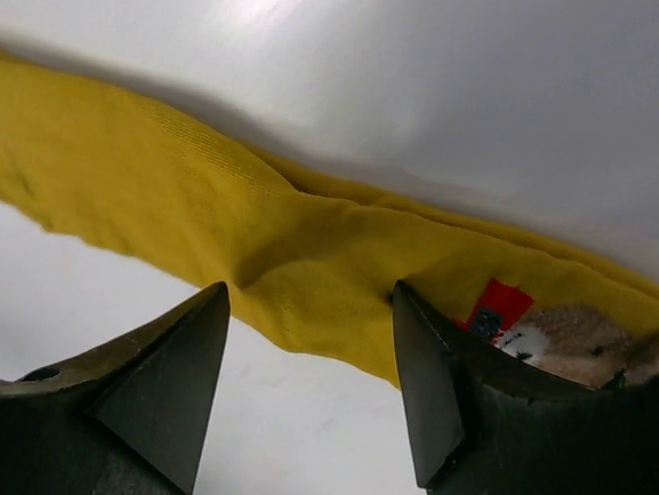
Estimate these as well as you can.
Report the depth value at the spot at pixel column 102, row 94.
14.2 centimetres
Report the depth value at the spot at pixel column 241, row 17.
10.8 centimetres
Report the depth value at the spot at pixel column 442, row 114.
10.4 centimetres
